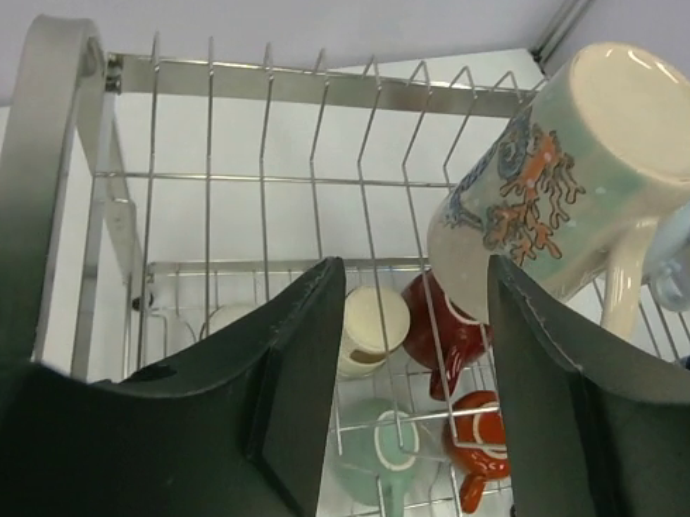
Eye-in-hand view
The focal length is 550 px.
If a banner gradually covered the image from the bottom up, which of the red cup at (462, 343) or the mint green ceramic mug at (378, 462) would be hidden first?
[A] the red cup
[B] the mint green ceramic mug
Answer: [B] the mint green ceramic mug
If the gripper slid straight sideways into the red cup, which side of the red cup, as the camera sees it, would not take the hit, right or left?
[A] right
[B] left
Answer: [A] right
